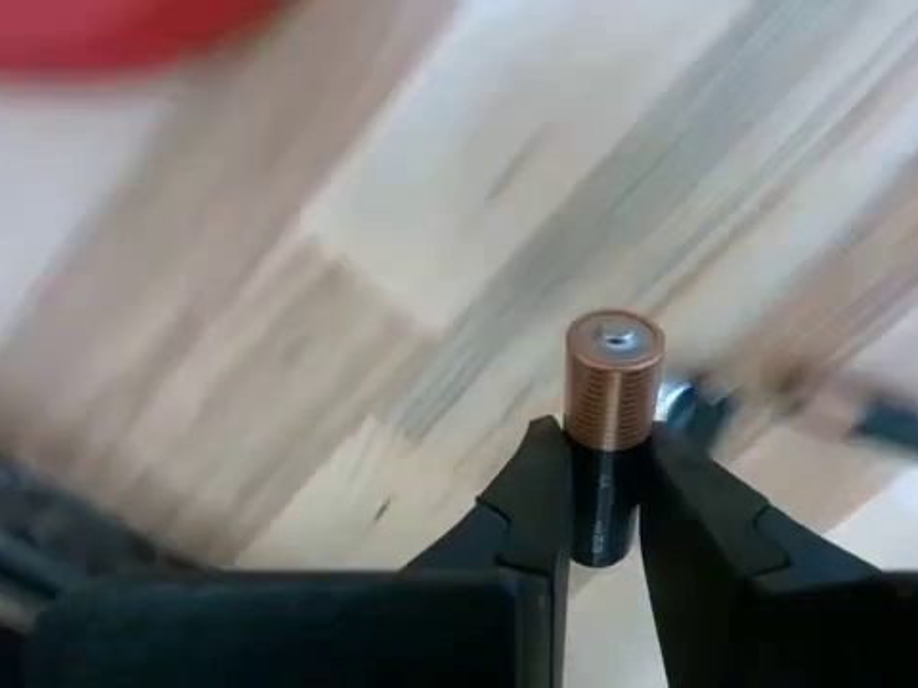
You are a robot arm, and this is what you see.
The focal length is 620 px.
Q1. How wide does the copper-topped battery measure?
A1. 0.013 m

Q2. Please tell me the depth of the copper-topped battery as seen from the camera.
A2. 0.087 m

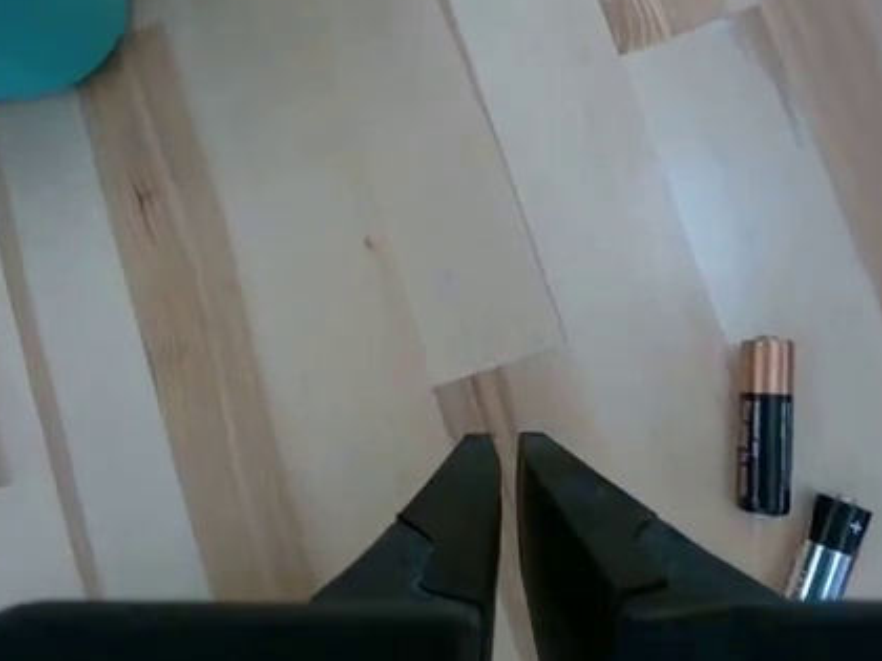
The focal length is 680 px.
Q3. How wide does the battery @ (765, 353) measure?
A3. 0.014 m

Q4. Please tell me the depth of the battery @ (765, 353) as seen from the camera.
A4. 0.191 m

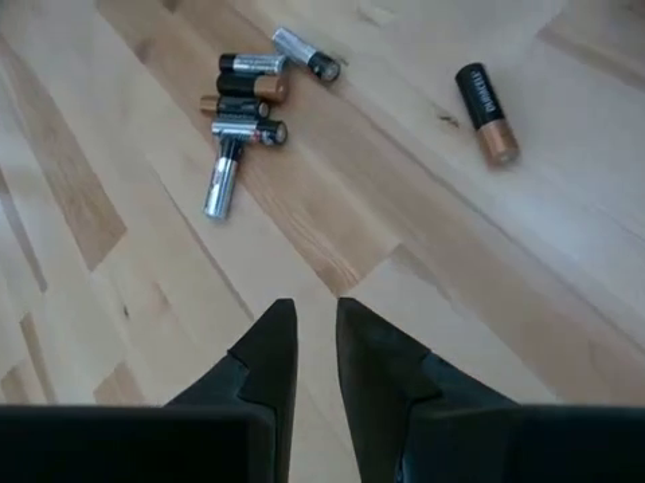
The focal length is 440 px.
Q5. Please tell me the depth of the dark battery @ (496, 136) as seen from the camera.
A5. 0.192 m

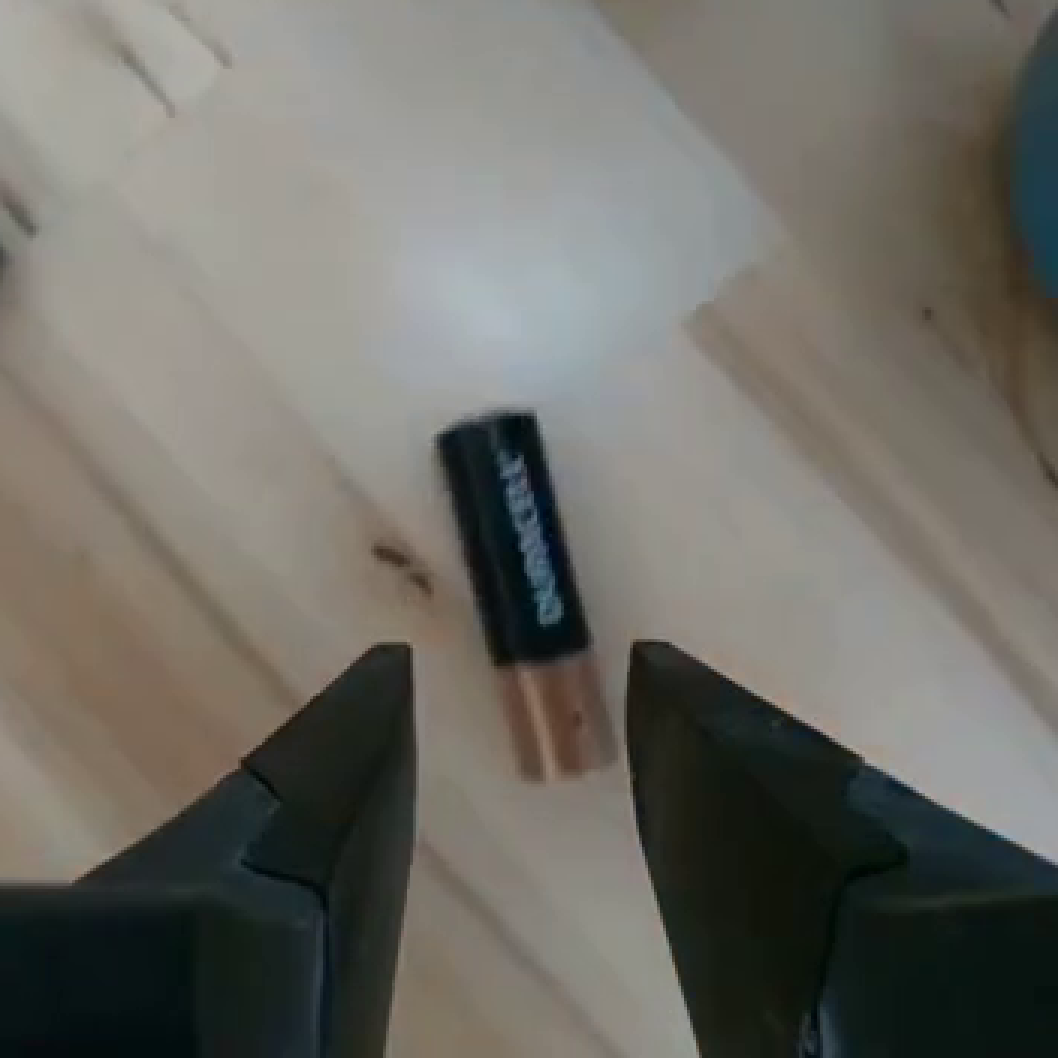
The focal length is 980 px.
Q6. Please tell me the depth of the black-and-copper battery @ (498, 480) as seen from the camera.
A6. 0.125 m

